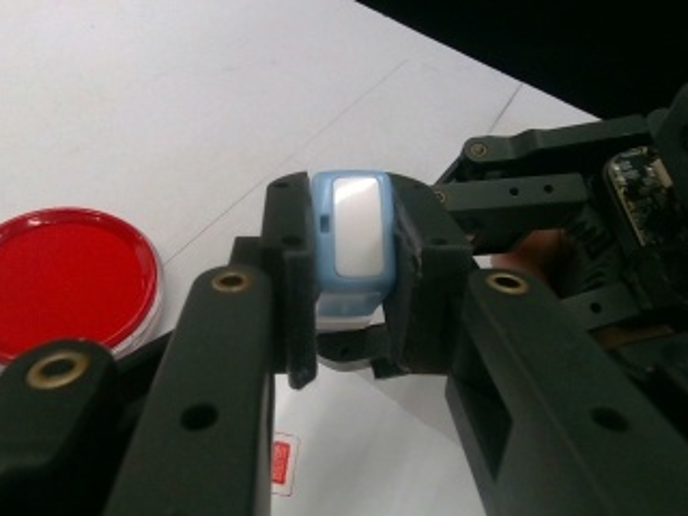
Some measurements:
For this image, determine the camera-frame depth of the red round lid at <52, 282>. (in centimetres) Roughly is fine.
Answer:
18 centimetres
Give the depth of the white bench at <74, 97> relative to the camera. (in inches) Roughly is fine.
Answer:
10 inches
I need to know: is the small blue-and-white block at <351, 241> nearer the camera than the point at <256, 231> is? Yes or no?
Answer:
yes
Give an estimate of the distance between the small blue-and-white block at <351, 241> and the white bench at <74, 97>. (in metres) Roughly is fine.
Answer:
0.25 metres
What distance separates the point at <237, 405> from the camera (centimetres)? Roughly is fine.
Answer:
5 centimetres
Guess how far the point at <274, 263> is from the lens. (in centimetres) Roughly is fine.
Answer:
8 centimetres
